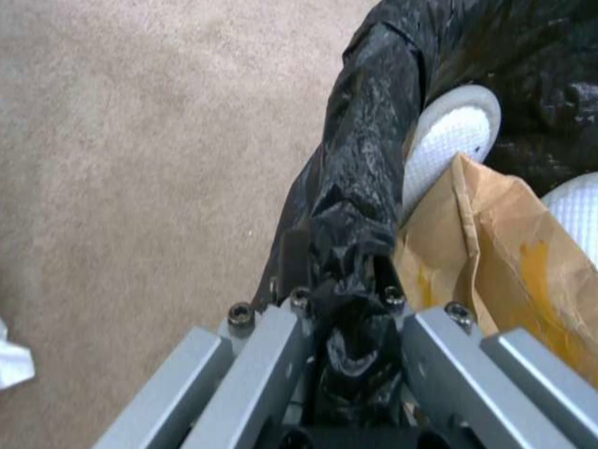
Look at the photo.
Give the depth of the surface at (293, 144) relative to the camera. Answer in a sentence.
The surface at (293, 144) lies at roughly 24.6 inches from the camera.
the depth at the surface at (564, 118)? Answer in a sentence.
The surface at (564, 118) lies at roughly 6.5 inches from the camera.
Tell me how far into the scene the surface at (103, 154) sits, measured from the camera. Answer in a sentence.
The estimated depth of the surface at (103, 154) from the camera is 19.4 inches.
